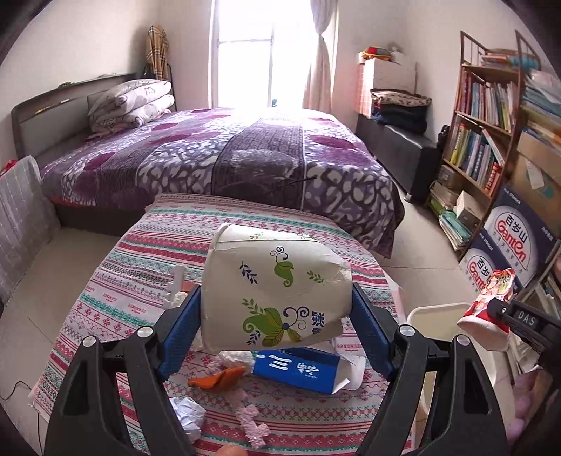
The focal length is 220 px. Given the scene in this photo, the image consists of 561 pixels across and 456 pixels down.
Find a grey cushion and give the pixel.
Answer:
(21, 224)

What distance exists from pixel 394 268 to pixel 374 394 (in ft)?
2.154

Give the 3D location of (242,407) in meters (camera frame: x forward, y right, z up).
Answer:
(0.201, -0.042, -0.218)

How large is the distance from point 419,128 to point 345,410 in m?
2.017

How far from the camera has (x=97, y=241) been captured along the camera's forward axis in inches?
31.10

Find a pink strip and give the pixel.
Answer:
(252,424)

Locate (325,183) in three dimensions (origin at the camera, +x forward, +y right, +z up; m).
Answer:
(0.578, 0.136, 0.136)

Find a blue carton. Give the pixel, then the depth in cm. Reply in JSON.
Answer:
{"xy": [298, 371], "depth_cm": 22.6}

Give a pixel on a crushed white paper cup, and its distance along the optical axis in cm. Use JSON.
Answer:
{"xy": [266, 266], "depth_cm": 10.7}

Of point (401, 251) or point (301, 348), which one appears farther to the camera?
point (401, 251)

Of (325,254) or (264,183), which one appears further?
(264,183)

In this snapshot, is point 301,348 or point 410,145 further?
point 410,145

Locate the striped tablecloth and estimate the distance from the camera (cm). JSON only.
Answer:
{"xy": [140, 280], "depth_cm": 34.8}

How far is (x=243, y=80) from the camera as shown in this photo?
2.141 m

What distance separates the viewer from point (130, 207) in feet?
2.138

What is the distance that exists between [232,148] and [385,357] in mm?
700

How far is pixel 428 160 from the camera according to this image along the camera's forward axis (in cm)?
99.4

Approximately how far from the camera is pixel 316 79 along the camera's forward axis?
6.305ft

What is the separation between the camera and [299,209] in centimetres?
60.2

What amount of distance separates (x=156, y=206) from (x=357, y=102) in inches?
94.80

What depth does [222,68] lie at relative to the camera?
6.672 ft

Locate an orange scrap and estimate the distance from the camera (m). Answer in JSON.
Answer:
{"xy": [217, 377], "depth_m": 0.215}

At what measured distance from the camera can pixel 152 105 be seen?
4.431ft
